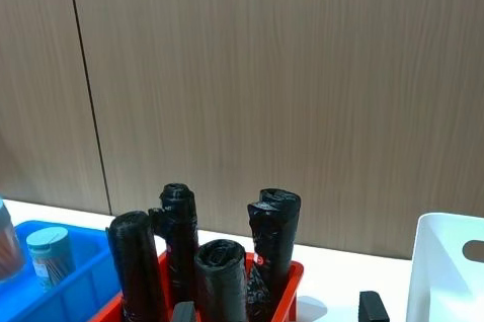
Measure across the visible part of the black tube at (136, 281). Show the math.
Physical span ≈ 3.5 cm
Opposite edges: (121, 283), (159, 278)
Apparent span = √((159 - 121)² + (283 - 278)²) = 38 px
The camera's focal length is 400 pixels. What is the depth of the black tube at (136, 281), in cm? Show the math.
Distance = focal length × physical span / apparent span = 400 × 3.5 / 38 = 36.8 cm
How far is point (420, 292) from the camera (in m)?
0.50
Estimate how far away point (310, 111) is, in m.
0.58
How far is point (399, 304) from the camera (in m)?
0.52
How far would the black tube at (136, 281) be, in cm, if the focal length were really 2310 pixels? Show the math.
Distance = focal length × physical span / apparent span = 2310 × 3.5 / 38 = 212.8 cm
